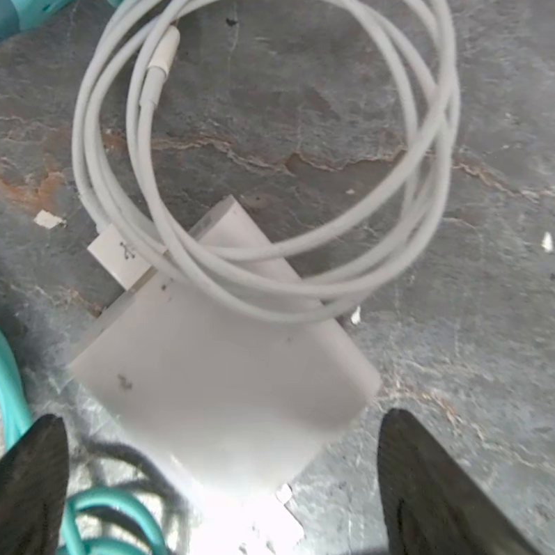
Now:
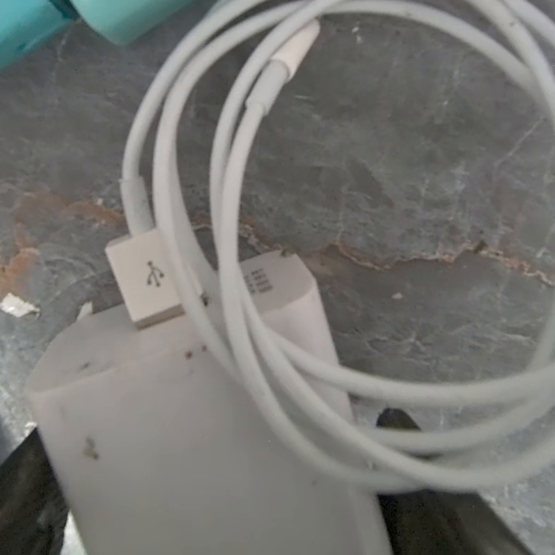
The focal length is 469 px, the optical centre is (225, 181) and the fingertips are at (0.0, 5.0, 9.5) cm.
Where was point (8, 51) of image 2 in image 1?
[37, 11]
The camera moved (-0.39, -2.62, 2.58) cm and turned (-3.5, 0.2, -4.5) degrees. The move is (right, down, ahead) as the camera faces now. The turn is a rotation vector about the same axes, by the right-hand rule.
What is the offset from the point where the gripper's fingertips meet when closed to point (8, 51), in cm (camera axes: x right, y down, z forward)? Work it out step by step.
Match in image 1: (37, 11)
Lens distortion: small
With the camera's turn undone = (37, 11) rotated by (3.5, -0.2, 4.5) degrees = (46, -37)
Disparity in y = -37 - 51 = -88 px
Pixels from centre = -37 - 181 = -218 px
Depth = (focal length · move down - pixels from centre · move ahead) / disparity = (469 · (-2.62) - (-218) · 2.58) / (-88) = (-1228.78 - (-562.44)) / (-88) = -666.34 / (-88) = 7.6 cm
Right of the camera = (x - centre x) · depth / focal length = (8 - 225) · 7.6 / 469 = -3.5 cm
Down from the camera = (y - centre y) · depth / focal length = (51 - 181) · 7.6 / 469 = -2.1 cm
Offset = (right, down, depth) - fingertips = (-3.5, -2.1, 7.6) - (0.0, 5.0, 9.5) = (-3.5, -7.1, -1.9) cm
Between the fingers? no
